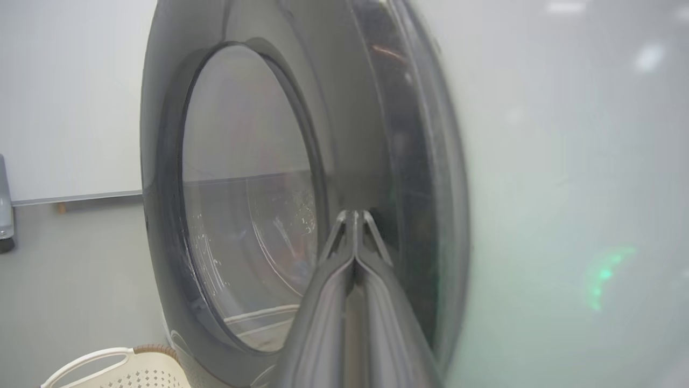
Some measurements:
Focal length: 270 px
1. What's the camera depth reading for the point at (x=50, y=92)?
About 0.729 m
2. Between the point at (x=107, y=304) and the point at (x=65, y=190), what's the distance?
About 0.535 m
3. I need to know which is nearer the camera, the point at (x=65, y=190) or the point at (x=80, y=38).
The point at (x=80, y=38)
